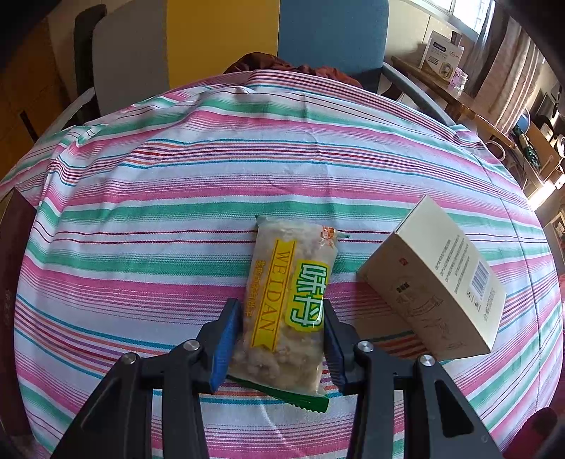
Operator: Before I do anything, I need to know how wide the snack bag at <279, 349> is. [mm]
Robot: 39 millimeters
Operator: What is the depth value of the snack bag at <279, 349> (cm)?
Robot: 9.3 centimeters
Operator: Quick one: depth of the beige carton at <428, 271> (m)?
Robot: 0.088 meters
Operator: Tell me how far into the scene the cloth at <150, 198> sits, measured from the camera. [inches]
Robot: 6.0 inches
